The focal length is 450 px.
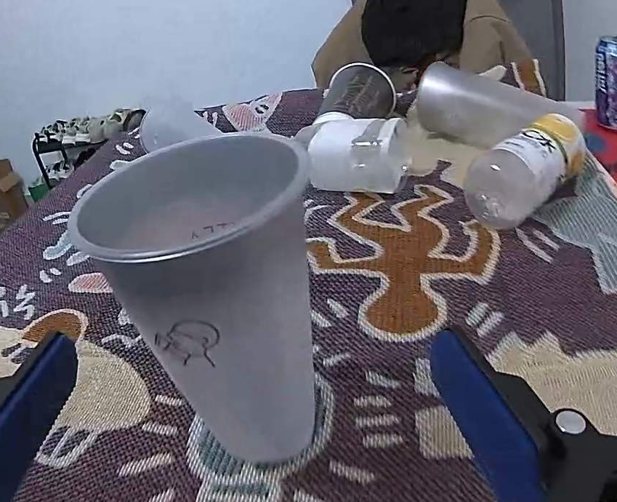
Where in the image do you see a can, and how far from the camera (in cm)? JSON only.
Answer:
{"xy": [616, 82], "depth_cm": 42.1}

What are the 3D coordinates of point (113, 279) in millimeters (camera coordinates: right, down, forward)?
(-60, 10, 129)

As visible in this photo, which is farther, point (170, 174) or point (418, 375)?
point (418, 375)

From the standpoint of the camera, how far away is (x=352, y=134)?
39.5 cm

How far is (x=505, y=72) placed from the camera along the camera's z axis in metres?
0.54

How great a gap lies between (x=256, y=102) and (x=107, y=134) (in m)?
1.48

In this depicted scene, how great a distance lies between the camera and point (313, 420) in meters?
0.22

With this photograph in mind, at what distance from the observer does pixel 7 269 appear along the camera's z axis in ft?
1.30

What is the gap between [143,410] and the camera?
0.826 feet

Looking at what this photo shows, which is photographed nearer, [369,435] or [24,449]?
[24,449]

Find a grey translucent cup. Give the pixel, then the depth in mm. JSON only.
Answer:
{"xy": [224, 286], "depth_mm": 130}

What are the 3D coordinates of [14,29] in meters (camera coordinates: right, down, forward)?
(-1.524, -1.137, 1.745)

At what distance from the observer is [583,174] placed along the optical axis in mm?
379

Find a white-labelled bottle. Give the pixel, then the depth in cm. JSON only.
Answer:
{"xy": [362, 155], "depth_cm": 38.9}

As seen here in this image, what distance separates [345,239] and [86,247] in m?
0.27

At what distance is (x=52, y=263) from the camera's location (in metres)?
0.41

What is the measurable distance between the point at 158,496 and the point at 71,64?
2247mm

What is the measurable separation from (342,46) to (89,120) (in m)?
1.40

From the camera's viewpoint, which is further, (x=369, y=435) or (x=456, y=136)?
(x=456, y=136)

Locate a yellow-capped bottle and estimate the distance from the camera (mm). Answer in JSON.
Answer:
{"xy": [529, 169], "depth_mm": 311}

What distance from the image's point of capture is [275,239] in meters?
0.13
